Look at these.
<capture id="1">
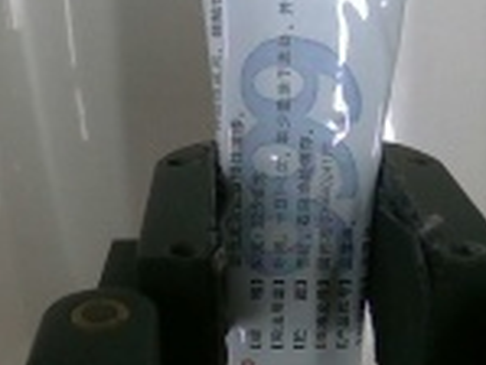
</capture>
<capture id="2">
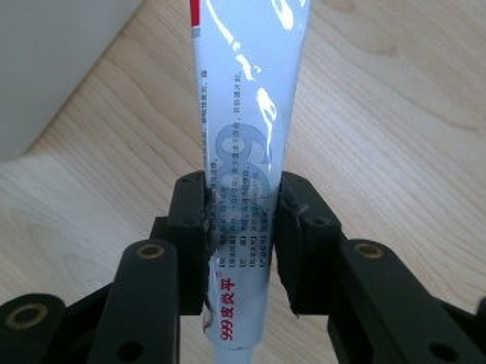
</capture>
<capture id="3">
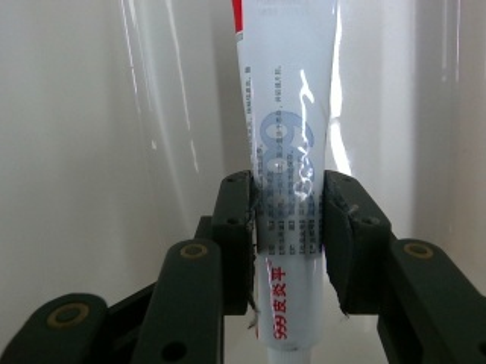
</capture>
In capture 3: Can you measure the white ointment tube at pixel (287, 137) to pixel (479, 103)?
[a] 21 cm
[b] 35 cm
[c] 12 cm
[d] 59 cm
c

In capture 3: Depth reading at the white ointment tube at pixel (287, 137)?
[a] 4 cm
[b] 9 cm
b

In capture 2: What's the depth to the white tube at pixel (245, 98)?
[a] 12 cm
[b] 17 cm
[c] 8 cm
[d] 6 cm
c

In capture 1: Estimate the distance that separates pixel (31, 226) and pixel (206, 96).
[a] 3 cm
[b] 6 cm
b

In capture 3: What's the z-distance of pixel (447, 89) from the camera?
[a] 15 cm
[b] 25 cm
a

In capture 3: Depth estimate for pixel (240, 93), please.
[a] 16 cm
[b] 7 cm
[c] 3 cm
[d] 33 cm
a

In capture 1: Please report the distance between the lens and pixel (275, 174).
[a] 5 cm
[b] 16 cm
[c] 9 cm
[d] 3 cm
c

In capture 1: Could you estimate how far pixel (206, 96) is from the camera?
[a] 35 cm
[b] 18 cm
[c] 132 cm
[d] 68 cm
b

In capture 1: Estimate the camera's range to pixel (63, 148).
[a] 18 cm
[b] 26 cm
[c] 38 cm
a

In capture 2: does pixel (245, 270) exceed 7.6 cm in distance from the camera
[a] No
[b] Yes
b

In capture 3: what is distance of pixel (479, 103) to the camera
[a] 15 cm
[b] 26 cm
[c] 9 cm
a

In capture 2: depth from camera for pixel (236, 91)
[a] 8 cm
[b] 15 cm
a

